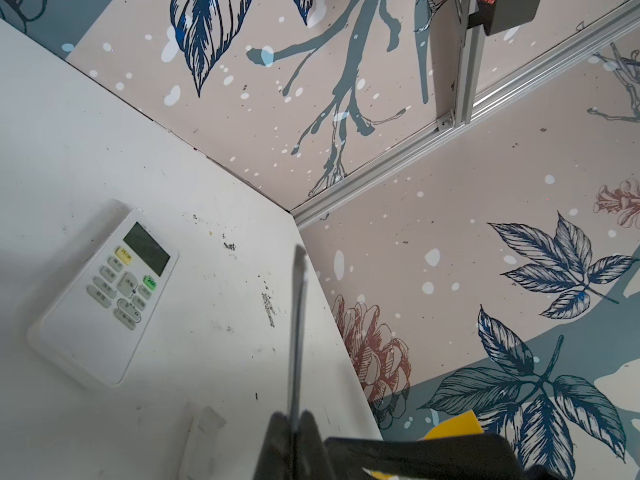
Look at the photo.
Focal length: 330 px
[request] What depth would a depth sensor at the camera report for the loose white battery cover at (200, 451), in cm? Use a full sentence.
[reply] The loose white battery cover at (200, 451) sits 22.5 centimeters from the camera.
[request] How far is pixel (598, 358) from me, looking through this camera, in cm? Use a full sentence.
[reply] Pixel (598, 358) lies at roughly 60.1 centimeters from the camera.
[request] Where along the depth axis is pixel (363, 126), counting from the camera, in cm? Use a full sentence.
[reply] Measured from the camera, pixel (363, 126) is 65.5 centimeters away.
[request] Range to pixel (396, 132), in cm? Use a full sentence.
[reply] The camera sees pixel (396, 132) at a depth of 71.9 centimeters.
[request] How far is the loose white battery cover at (200, 451) away from pixel (598, 358), in cm? Reply in plain English.
[reply] Straight-line distance, the loose white battery cover at (200, 451) to pixel (598, 358): 66.8 centimeters.
[request] Guess how far pixel (608, 257) is from the lens. (Unit: cm) Use a full sentence.
[reply] Pixel (608, 257) lies at roughly 62.0 centimeters from the camera.
